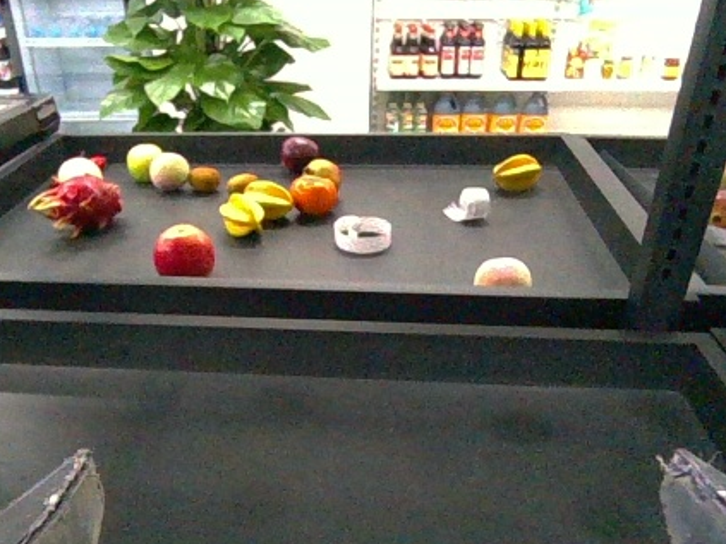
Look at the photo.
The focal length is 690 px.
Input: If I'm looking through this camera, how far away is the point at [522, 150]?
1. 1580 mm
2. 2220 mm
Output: 1. 1580 mm
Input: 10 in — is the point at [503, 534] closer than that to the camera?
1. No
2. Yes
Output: 1. No
